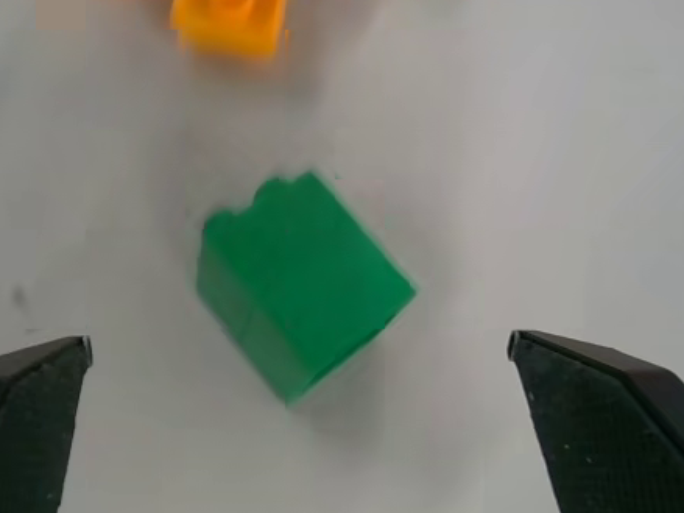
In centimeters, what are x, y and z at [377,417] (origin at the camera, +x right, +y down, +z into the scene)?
(0.9, 4.1, 15.6)

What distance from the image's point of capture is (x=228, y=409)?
149 millimetres

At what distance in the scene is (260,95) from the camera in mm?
192

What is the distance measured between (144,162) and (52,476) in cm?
11.0

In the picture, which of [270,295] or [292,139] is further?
[292,139]

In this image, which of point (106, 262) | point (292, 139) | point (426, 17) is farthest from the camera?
point (426, 17)

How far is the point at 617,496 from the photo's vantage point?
7.7 centimetres

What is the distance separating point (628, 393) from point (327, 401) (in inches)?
3.55

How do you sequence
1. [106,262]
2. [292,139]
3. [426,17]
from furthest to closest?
[426,17] → [292,139] → [106,262]

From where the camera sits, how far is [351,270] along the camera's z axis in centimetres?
13.8

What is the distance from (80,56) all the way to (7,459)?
0.486ft

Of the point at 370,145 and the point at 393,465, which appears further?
the point at 370,145

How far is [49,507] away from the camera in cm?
7.7

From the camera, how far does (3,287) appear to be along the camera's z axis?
148 millimetres

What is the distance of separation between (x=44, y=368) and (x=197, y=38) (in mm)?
137

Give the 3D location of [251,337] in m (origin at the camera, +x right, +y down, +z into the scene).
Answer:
(-0.022, 0.019, 0.145)

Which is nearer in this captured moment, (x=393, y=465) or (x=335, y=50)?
(x=393, y=465)

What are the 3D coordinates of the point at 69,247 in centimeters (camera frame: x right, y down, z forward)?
(-7.2, -0.3, 15.6)

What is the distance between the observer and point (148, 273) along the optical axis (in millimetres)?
159

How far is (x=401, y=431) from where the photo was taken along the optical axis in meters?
0.156

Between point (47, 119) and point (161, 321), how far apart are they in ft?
0.228

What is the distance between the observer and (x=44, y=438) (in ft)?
0.255

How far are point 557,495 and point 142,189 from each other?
0.421ft
